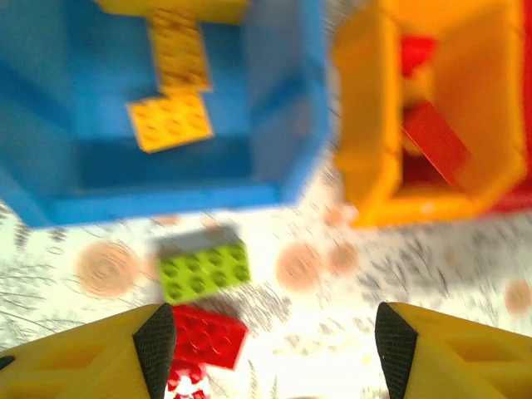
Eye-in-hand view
In this image, how far are the gripper's fingertips from the red brick at (432, 137), in cm? Use a full sentence.
Answer: From the fingertips, the distance to the red brick at (432, 137) comes to 19.4 centimetres.
